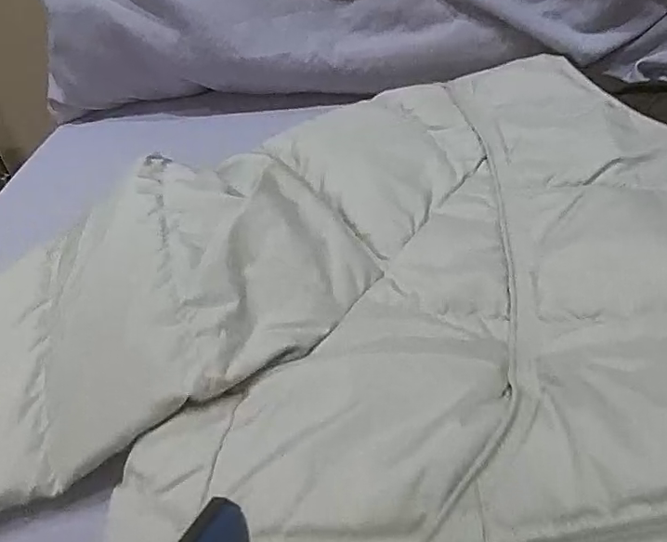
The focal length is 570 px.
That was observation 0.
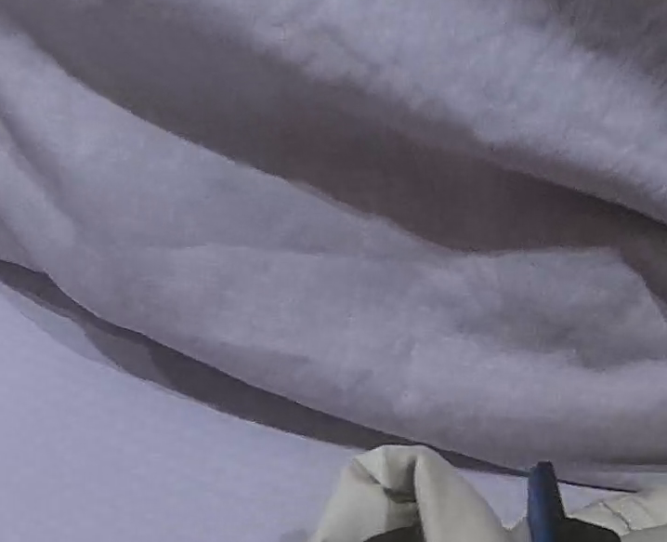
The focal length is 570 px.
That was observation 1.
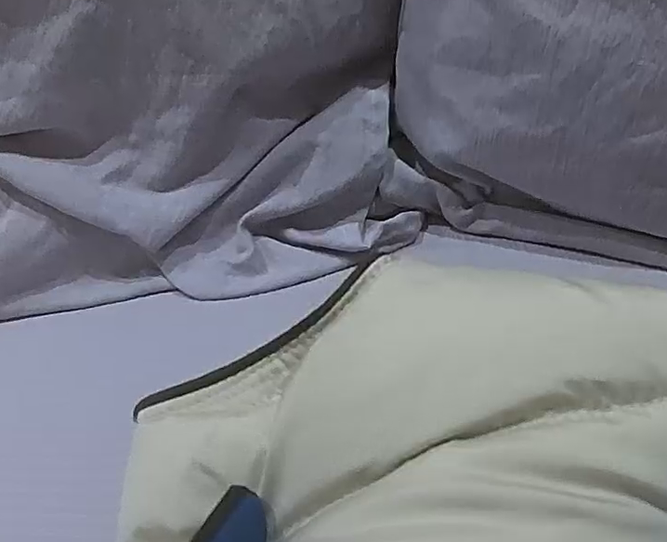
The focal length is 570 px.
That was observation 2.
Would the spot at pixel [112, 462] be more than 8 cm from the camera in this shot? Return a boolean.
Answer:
true
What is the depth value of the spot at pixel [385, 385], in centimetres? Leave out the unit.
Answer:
11.4
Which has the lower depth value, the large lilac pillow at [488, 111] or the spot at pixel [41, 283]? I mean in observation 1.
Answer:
large lilac pillow at [488, 111]
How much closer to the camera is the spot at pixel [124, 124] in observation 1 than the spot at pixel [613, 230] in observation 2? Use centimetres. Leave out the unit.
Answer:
9.7
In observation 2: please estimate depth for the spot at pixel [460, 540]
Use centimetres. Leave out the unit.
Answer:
8.9
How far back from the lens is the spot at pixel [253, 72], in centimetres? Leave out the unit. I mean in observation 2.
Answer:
27.4
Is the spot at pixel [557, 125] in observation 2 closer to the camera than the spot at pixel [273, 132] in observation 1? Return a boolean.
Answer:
false
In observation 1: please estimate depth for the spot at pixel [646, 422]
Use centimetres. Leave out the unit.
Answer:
16.0
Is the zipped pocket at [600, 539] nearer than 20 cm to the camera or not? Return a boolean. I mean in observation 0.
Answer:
true
